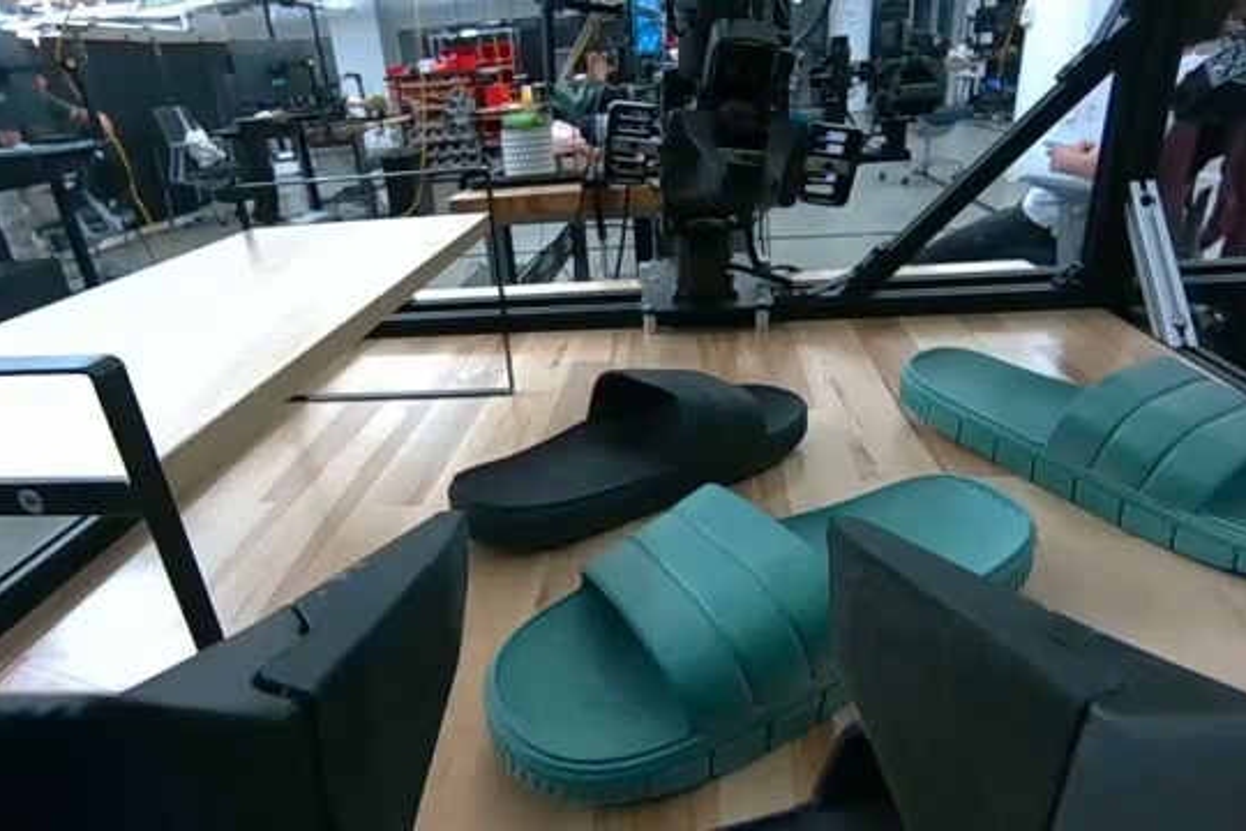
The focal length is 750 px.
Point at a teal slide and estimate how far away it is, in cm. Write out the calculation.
Pixel: (670, 670)
Edge pixels: (677, 506), (821, 719)
Span in pixels = √((821 − 677)² + (719 − 506)²) = 257 px
Real span ≈ 9.9 cm
Distance = focal length × real span ÷ span in pixels = 750 × 9.9 ÷ 257 = 28.9 cm
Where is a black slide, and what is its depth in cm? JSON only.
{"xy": [681, 430], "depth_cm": 44.1}
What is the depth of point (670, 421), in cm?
44.6
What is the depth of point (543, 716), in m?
0.284
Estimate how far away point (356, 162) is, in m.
4.431
